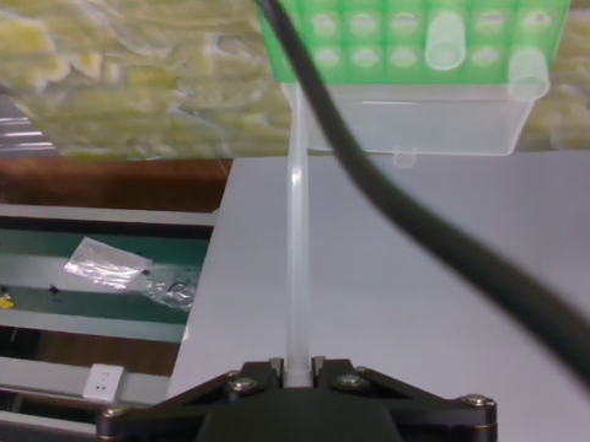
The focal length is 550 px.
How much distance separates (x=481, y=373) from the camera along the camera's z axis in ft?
1.801

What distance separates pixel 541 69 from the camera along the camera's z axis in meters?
0.222

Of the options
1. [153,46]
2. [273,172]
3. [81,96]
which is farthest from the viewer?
[273,172]

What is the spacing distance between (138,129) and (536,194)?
0.440m

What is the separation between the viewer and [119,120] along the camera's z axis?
54.0 centimetres

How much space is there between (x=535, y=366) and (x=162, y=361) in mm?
1289

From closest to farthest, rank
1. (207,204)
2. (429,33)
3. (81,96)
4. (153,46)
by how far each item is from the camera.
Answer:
1. (429,33)
2. (153,46)
3. (81,96)
4. (207,204)

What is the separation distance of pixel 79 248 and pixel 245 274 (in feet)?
1.752

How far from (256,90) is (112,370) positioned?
1182 millimetres

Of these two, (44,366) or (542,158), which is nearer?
(542,158)

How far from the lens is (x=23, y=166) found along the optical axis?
199.0cm

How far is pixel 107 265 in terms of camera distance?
1.115m

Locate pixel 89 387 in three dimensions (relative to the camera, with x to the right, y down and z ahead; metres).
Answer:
(-0.524, 0.424, 1.438)

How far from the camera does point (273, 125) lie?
51.0 cm

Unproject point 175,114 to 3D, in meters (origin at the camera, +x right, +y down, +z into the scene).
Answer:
(-0.111, -0.099, 0.518)

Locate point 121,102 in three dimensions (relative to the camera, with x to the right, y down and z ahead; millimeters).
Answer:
(-160, -109, 516)

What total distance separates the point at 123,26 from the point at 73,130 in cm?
17.1

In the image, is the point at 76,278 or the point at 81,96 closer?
the point at 81,96

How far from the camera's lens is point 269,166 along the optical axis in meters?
0.735

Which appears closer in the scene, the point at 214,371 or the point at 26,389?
the point at 214,371

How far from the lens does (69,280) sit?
1.219m

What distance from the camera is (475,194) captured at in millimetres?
640

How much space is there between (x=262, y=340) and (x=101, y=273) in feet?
2.117
